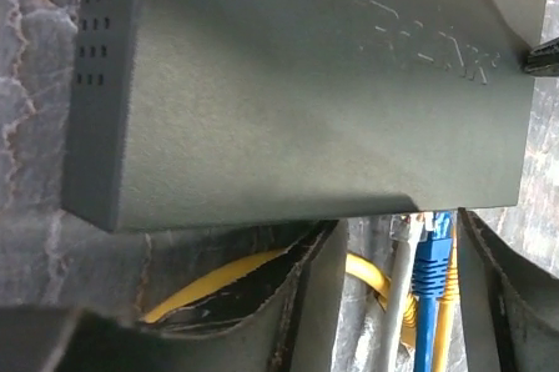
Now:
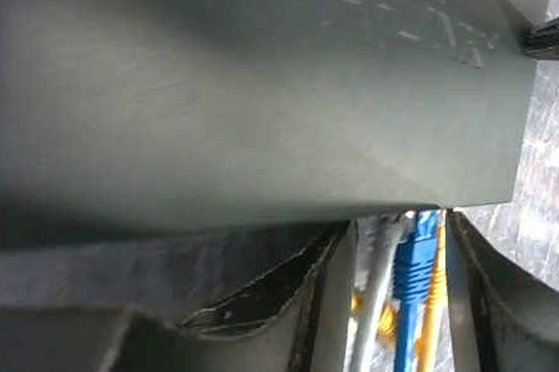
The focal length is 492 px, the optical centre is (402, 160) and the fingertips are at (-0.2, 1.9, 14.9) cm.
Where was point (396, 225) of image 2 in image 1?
[416, 224]
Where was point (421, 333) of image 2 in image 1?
[436, 330]
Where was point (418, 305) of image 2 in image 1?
[435, 300]
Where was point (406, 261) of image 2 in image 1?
[425, 258]
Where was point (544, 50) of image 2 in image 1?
[542, 68]
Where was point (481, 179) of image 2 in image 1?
[489, 182]
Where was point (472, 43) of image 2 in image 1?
[478, 62]
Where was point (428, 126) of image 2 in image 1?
[443, 136]
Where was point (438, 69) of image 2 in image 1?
[450, 85]
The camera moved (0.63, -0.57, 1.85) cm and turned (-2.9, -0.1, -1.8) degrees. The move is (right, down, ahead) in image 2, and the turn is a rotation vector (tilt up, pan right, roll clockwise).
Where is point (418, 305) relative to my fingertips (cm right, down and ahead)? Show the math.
Same point in image 1: (435, 300)
Lens distortion: small
Corrected for the turn = (435, 300) rotated by (2.9, 0.1, 1.8) degrees = (431, 274)
Parallax in y = 274 - 305 = -31 px
Pixels from centre = 274 - 160 = 114 px
Depth = (focal length × move down - pixels from centre × move ahead) / parallax = (492 × (-0.57) - 114 × 1.85) / (-31) = (-280.44 - 210.9) / (-31) = -491.34 / (-31) = 15.8 cm
Right of the camera = (x - centre x) × depth / focal length = (418 - 402) × 15.8 / 492 = 0.5 cm
Down from the camera = (y - centre y) × depth / focal length = (305 - 160) × 15.8 / 492 = 4.7 cm
From the fingertips = (right, down, depth) - fingertips = (0.5, 4.7, 15.8) - (-0.2, 1.9, 14.9) = (0.7, 2.8, 0.9) cm
If I closed now, would that point be between the fingertips? no
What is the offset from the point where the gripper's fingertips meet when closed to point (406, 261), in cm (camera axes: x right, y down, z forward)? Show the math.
Same point in image 1: (425, 258)
Lens distortion: small
Corrected for the turn = (425, 258) rotated by (2.9, 0.1, 1.8) degrees = (423, 233)
Parallax in y = 233 - 261 = -28 px
Pixels from centre = 233 - 160 = 73 px
Depth = (focal length × move down - pixels from centre × move ahead) / parallax = (492 × (-0.57) - 73 × 1.85) / (-28) = (-280.44 - 135.05) / (-28) = -415.49 / (-28) = 14.8 cm
Right of the camera = (x - centre x) × depth / focal length = (406 - 402) × 14.8 / 492 = 0.1 cm
Down from the camera = (y - centre y) × depth / focal length = (261 - 160) × 14.8 / 492 = 3.0 cm
From the fingertips = (right, down, depth) - fingertips = (0.1, 3.0, 14.8) - (-0.2, 1.9, 14.9) = (0.3, 1.1, -0.1) cm
If I closed now, would that point be between the fingertips? yes
